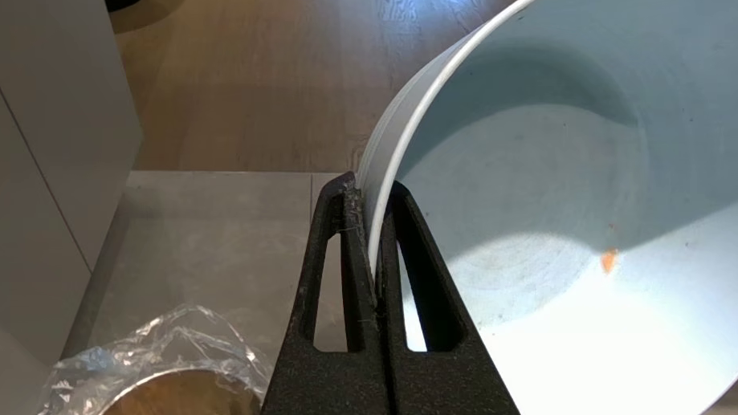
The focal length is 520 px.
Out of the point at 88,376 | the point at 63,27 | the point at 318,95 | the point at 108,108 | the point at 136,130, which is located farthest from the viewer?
the point at 318,95

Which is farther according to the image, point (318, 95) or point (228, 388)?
point (318, 95)

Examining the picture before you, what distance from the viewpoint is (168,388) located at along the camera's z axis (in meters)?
0.506

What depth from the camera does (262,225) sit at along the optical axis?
1.011m

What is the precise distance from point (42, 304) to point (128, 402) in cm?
24.1

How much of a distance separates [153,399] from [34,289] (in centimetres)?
24.4

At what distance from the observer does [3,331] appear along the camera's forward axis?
0.547 metres

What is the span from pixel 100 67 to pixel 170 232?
0.326m

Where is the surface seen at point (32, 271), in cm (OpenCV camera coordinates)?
(-41.7, 7.9, 60.6)

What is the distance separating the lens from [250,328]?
0.854 metres

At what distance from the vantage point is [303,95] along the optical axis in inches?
51.56

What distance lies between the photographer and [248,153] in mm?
1145

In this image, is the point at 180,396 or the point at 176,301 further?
the point at 176,301

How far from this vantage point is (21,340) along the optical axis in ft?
1.915

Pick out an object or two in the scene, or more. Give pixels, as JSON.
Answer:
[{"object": "dish", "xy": [607, 204]}]

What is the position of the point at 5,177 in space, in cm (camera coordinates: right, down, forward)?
(-40.8, -3.4, 54.9)

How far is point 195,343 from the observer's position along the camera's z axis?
1.699ft

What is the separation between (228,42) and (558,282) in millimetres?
1393
